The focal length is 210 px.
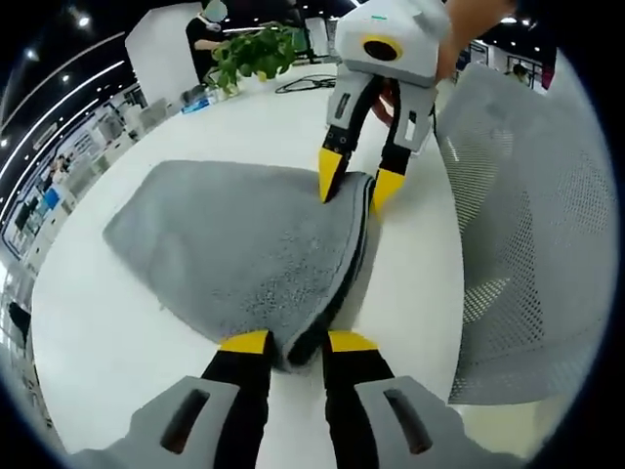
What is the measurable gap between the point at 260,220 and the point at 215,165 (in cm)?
13.0

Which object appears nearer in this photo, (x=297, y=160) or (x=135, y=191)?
(x=297, y=160)

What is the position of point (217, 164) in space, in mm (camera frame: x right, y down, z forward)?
(-119, -99, 244)

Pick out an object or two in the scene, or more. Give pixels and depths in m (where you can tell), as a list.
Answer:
- white round table (107, 342)
- potted plant (256, 50)
- grey towel (234, 244): 0.167 m
- grey mesh chair (528, 225)
- dark cable (308, 83)

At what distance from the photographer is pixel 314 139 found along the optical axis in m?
0.288

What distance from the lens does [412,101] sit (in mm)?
132

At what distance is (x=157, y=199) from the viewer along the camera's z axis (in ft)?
0.738

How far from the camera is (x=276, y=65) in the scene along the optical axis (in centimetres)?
53.0

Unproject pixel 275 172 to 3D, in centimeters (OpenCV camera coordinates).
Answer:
(-3.5, -7.4, 22.0)

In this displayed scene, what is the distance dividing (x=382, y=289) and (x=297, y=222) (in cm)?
8.7

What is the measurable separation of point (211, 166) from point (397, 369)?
0.292 metres

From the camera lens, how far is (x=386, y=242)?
0.159 m

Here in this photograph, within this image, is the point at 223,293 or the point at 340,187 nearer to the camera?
the point at 223,293

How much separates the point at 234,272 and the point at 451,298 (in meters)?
0.165

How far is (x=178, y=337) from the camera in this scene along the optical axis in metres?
0.129

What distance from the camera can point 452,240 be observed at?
14.9 cm

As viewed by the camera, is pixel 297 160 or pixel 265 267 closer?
pixel 265 267

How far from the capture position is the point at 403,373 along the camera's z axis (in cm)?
9.7
